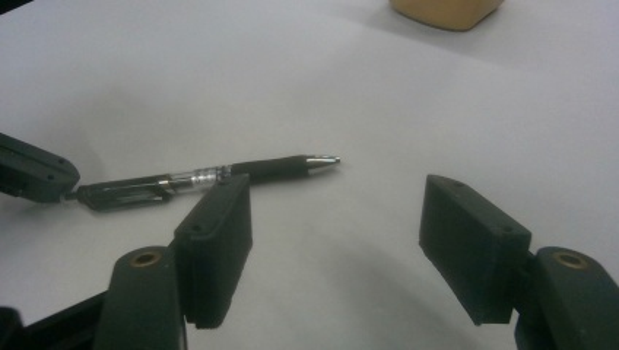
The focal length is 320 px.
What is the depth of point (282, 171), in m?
0.161
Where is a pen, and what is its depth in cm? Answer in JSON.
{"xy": [151, 190], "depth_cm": 16.2}
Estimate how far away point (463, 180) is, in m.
0.150
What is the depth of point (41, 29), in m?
0.323
